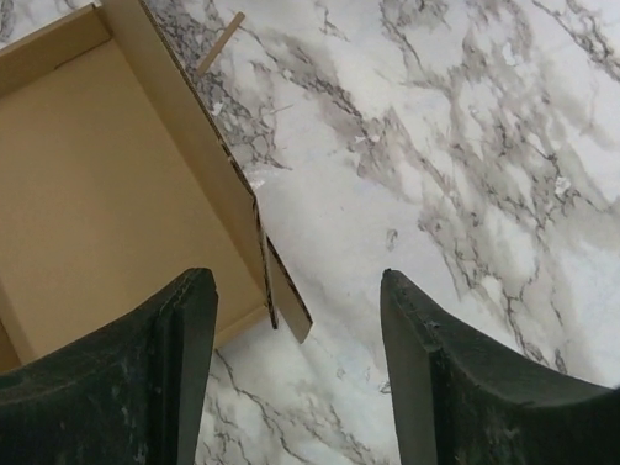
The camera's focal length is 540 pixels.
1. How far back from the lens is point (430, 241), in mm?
About 298 mm from the camera.
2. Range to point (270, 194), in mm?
305 mm or so.
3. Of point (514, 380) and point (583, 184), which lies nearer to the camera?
Closer: point (514, 380)
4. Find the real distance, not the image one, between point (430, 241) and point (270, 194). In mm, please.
Just about 94 mm.
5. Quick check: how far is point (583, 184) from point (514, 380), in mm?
Roughly 269 mm in a straight line.
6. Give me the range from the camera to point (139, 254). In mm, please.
297 mm from the camera.
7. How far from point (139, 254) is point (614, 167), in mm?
Just about 275 mm.
